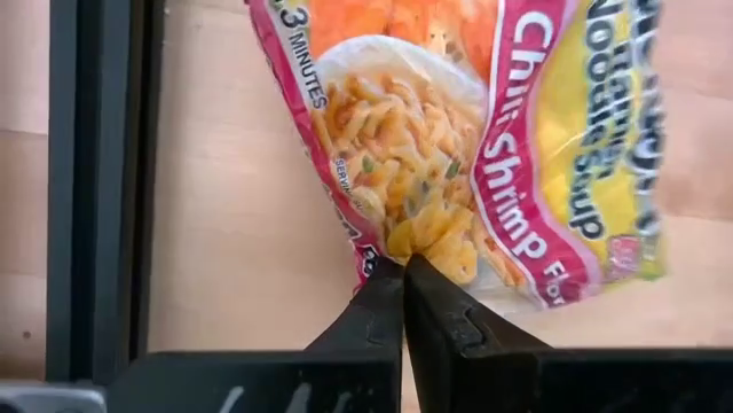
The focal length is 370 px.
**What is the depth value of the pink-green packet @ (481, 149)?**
Approx. 108 mm

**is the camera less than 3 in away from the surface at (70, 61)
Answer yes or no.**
No

